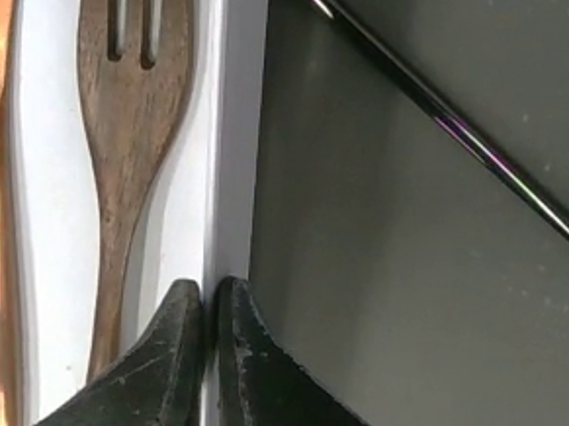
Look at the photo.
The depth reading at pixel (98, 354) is 185 mm.
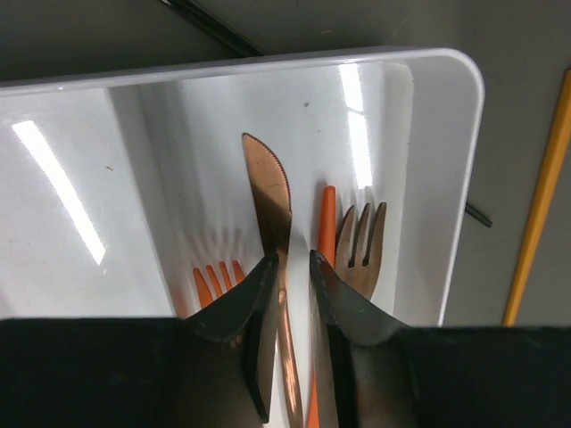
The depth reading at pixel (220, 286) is 148 mm.
